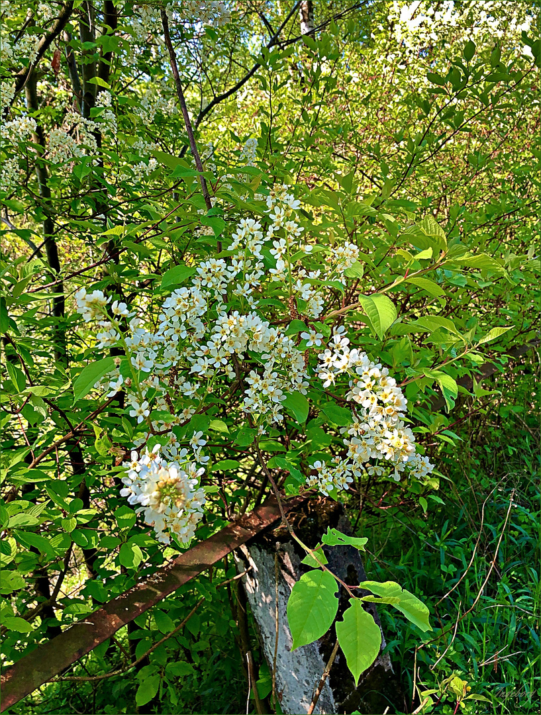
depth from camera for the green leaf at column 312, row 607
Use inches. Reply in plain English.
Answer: The distance between the lens and the green leaf at column 312, row 607 is 23.6 inches.
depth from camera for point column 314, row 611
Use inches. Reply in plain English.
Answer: The distance between the lens and point column 314, row 611 is 23.5 inches.
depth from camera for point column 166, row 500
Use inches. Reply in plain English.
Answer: The distance between the lens and point column 166, row 500 is 24.7 inches.
